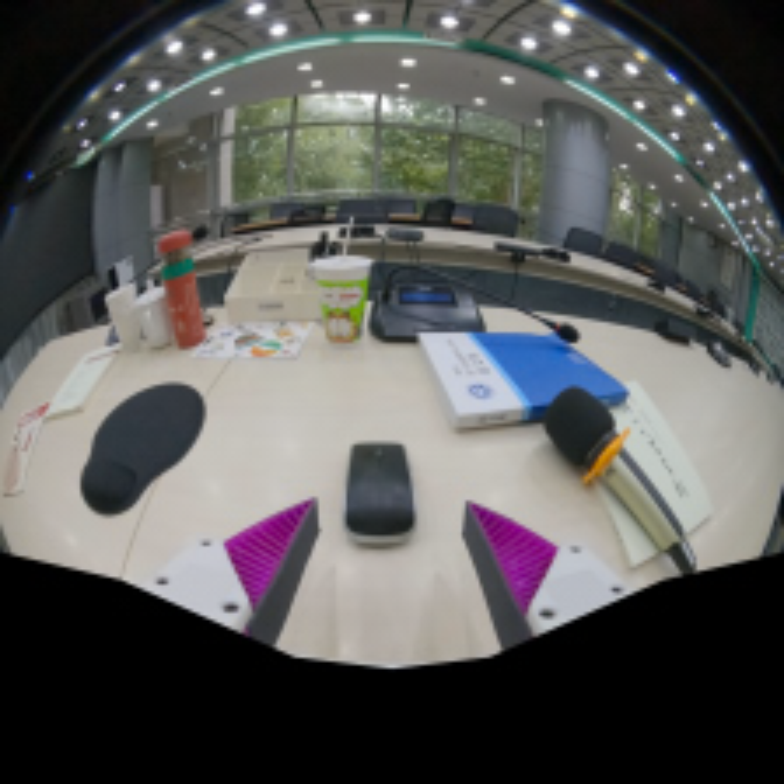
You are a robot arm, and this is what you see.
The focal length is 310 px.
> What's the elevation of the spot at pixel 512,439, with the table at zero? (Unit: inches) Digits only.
0.0
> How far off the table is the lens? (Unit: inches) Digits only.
9.2
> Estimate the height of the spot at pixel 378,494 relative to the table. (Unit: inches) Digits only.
1.1
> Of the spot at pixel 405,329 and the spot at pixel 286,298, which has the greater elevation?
spot at pixel 286,298
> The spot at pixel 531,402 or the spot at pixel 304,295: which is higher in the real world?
spot at pixel 304,295
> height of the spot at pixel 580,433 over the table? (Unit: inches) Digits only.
2.1
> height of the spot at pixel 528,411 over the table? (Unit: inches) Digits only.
0.8
